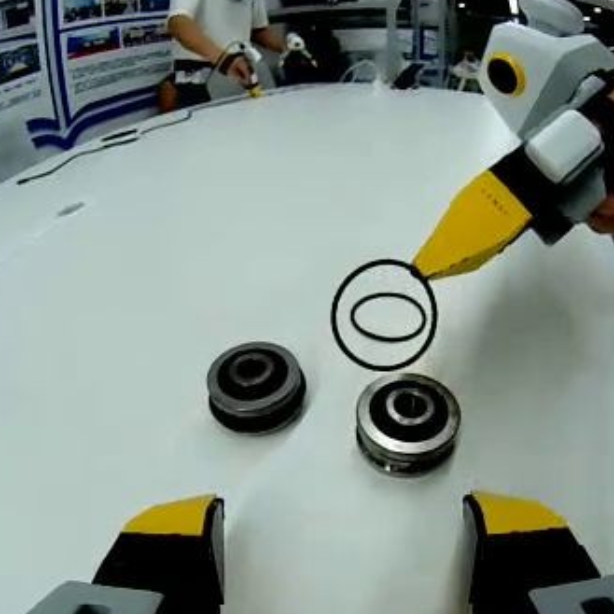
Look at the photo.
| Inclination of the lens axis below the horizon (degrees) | 36 |
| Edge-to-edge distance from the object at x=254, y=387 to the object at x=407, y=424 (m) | 0.025 |
